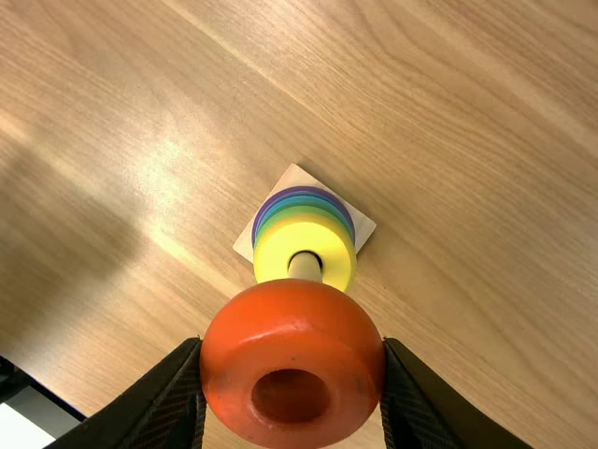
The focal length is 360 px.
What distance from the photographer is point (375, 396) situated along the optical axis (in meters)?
0.08

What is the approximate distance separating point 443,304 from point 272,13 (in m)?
0.28

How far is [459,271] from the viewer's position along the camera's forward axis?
306 mm

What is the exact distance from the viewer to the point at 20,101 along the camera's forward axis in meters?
0.30

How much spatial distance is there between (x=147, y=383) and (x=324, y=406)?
0.125 ft

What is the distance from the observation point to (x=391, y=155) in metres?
0.30

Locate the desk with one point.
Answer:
(485,186)

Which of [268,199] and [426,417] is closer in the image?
[426,417]

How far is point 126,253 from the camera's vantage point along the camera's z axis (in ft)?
1.03

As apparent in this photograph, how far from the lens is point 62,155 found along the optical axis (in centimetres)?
30.7

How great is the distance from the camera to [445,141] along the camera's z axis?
294mm

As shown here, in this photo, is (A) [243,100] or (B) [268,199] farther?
(A) [243,100]

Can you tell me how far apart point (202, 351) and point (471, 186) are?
0.28 m

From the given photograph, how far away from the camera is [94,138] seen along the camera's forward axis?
30.4 centimetres

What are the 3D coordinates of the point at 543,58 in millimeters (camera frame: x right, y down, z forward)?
(198, -133, 283)

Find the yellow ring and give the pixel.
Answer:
[270,250]

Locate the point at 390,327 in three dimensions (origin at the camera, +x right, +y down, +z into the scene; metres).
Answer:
(0.084, 0.088, 0.314)

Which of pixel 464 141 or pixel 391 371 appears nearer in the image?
pixel 391 371

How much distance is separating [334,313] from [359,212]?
21.3cm
